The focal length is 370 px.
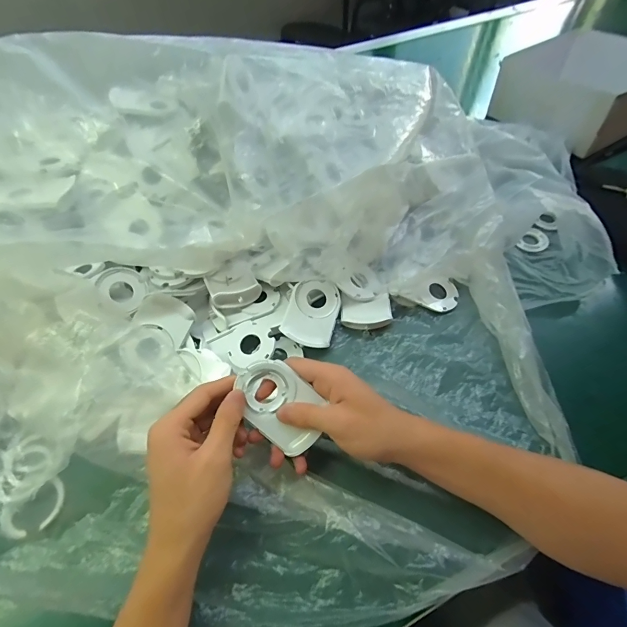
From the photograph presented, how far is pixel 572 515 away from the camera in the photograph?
0.889 ft

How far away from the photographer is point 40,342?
13.43 inches

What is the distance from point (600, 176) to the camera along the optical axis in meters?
0.527

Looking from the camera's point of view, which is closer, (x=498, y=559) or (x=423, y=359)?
(x=498, y=559)

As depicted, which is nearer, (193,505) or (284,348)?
(193,505)

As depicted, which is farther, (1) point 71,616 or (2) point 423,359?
(2) point 423,359

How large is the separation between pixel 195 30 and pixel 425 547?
8.087 ft

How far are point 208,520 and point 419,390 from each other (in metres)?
0.235

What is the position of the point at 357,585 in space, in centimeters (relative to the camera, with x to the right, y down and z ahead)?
(3.5, 21.8, 29.4)

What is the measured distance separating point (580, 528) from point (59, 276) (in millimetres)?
492

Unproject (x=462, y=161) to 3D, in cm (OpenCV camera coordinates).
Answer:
(19.9, -20.3, 48.9)

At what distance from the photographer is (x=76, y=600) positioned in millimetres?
285

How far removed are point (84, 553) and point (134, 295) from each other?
0.793ft

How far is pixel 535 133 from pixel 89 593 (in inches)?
31.35

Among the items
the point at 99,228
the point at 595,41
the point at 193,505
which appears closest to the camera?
the point at 193,505

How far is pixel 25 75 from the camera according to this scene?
0.411 metres

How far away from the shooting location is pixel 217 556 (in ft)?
0.997

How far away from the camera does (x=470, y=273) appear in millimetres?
432

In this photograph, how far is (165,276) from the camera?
417 mm

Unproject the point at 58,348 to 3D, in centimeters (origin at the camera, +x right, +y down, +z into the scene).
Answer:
(-24.1, 3.3, 34.5)

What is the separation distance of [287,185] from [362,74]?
6.57 inches

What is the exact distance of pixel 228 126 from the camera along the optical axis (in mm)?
420

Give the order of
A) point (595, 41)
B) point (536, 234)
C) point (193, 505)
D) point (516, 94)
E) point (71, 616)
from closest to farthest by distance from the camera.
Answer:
point (193, 505), point (71, 616), point (536, 234), point (516, 94), point (595, 41)
